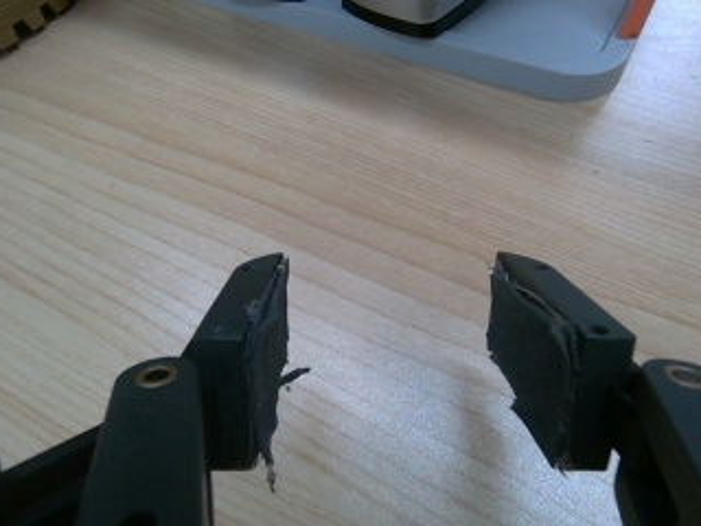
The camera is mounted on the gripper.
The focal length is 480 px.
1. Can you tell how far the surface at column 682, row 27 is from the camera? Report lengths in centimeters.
Estimated at 20.2 centimetres.
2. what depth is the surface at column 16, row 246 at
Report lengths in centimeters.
Roughly 16.8 centimetres from the viewpoint.
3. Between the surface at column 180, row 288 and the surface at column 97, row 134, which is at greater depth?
The surface at column 97, row 134 is farther.
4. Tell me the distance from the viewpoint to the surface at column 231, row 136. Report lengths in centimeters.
It's about 19.0 centimetres away.
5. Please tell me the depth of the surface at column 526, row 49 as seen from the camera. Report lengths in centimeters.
It's roughly 18.8 centimetres from the lens.
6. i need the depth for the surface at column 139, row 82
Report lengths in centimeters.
Approximately 21.4 centimetres.
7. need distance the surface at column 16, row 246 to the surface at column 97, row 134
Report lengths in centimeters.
Estimated: 5.7 centimetres.
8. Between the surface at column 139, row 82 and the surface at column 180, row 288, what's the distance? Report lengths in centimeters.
I get 11.6 centimetres.
